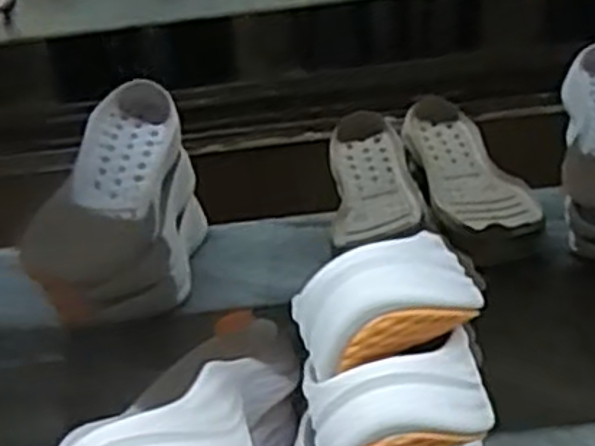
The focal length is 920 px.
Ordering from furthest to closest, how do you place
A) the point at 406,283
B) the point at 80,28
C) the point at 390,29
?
the point at 390,29 > the point at 406,283 > the point at 80,28

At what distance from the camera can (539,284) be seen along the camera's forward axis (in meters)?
0.895

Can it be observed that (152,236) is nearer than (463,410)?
No

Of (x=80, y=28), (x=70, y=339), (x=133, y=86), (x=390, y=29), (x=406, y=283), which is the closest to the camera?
(x=80, y=28)

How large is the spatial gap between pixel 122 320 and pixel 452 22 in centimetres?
154.7

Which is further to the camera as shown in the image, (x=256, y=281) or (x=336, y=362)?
(x=256, y=281)

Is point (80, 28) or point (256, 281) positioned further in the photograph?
point (256, 281)

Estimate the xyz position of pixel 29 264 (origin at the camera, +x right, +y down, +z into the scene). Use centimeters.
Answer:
(-25.4, 3.9, 86.8)

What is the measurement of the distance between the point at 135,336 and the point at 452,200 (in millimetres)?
354

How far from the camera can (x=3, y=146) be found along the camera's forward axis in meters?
2.283

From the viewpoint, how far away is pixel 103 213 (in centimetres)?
93.9

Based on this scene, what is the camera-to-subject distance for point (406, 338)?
0.454 metres

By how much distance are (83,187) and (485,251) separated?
0.417m

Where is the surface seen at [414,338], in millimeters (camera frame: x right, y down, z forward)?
(58, 57, 456)

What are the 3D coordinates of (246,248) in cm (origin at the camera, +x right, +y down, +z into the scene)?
(-5.9, 2.9, 106.3)

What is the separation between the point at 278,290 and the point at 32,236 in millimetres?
257

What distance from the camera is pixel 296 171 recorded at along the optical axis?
5.827 ft

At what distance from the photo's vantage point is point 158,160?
1.013m

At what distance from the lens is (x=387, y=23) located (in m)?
2.218

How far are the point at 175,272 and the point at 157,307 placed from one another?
0.047 meters

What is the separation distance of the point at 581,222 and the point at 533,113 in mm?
923

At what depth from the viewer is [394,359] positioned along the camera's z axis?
17.87 inches

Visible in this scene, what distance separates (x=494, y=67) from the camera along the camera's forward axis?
87.72 inches
